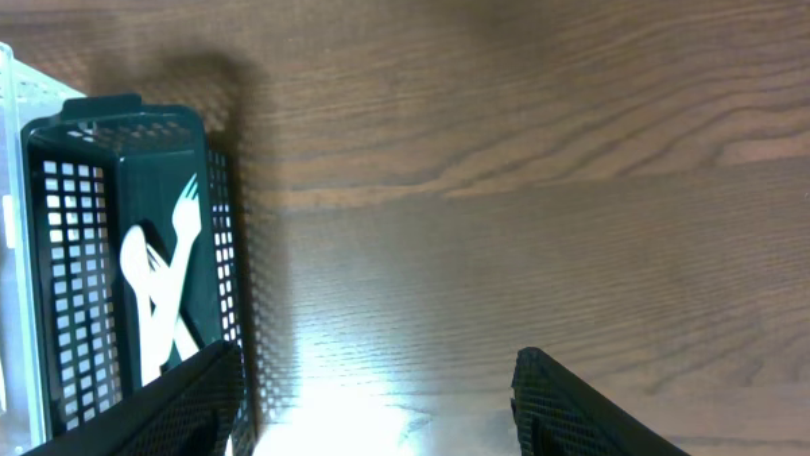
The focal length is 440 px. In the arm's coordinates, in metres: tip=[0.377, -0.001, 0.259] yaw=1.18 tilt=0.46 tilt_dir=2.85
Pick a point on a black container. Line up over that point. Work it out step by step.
Black container: pixel (116, 153)
Where the gripper would land: (390, 269)
Gap right in the picture: about -0.226 m
Gap up in the picture: about 0.093 m
Picture right, in the arm's axes = (cos(yaw), sin(yaw)) = (cos(1.18), sin(1.18)) = (0.381, 0.925)
Picture up, in the arm's axes = (-sin(yaw), cos(yaw)) = (-0.925, 0.381)
Move = gap right * picture right + gap up * picture up = -0.226 * (0.381, 0.925) + 0.093 * (-0.925, 0.381) = (-0.172, -0.174) m
New position = tip + move = (0.377, -0.001) + (-0.172, -0.174) = (0.205, -0.175) m
Distance to move = sqrt((-0.172)^2 + (-0.174)^2) = 0.245 m
Lined up before moving (within 0.02 m)? 0.245 >= 0.02, so no
